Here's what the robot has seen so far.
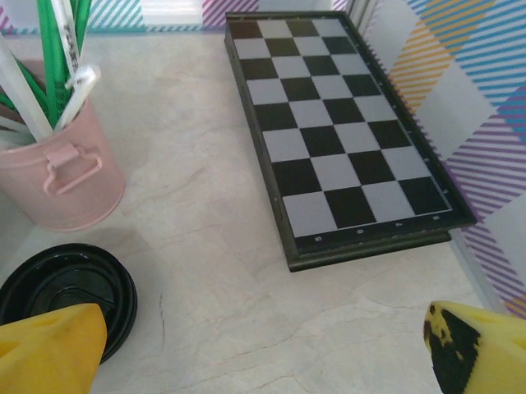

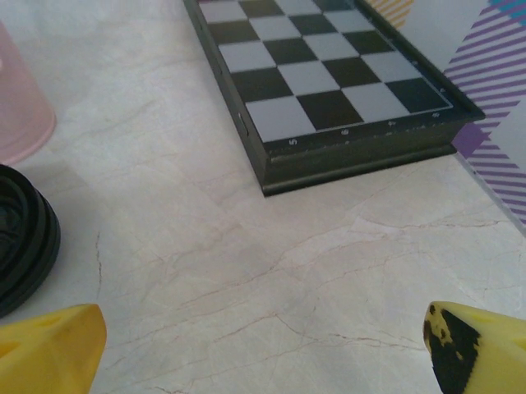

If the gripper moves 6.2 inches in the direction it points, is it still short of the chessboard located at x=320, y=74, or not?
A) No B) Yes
B)
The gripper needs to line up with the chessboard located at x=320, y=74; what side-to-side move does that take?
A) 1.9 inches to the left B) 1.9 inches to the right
B)
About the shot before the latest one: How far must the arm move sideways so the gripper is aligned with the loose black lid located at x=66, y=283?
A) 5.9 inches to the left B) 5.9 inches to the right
A)
